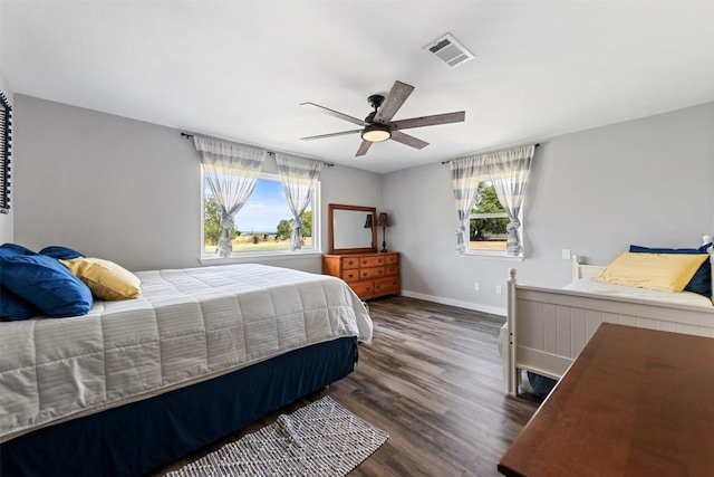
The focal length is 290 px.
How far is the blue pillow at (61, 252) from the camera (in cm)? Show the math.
Edges: (41, 249), (84, 257)
Actual span ≈ 35.0 cm
Span in the image = sqrt((84 - 41)^2 + (257 - 249)^2) = 44 px
Depth = focal length * actual span / span in the image = 290 * 35.0 / 44 = 230.7 cm
